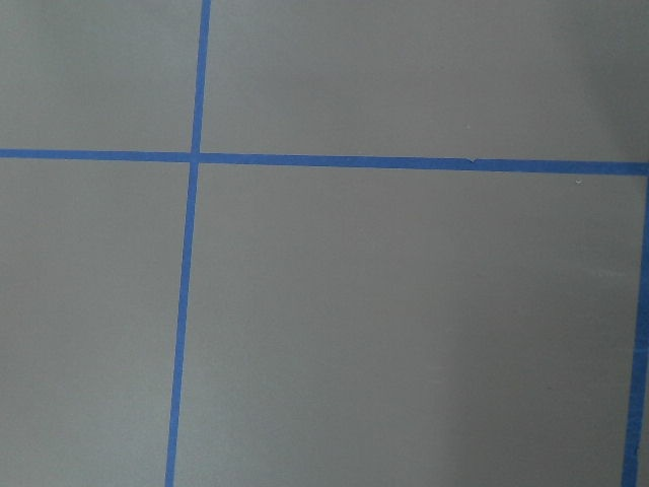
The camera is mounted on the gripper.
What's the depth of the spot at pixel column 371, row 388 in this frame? About 41.8 centimeters.
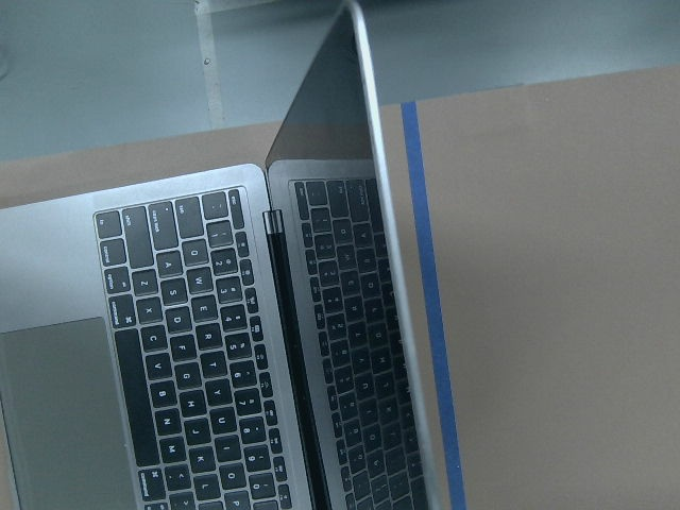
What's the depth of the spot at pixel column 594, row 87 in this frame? About 32.4 centimeters.
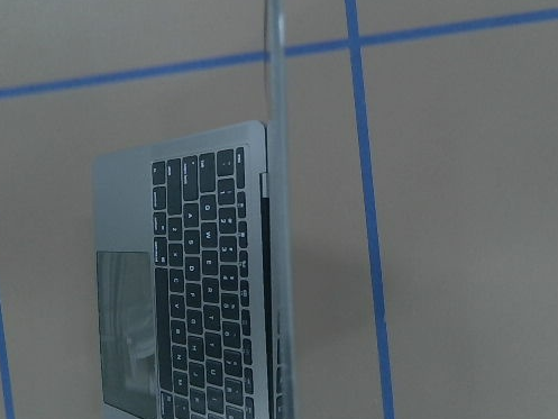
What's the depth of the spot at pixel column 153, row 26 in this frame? About 52.2 centimeters.
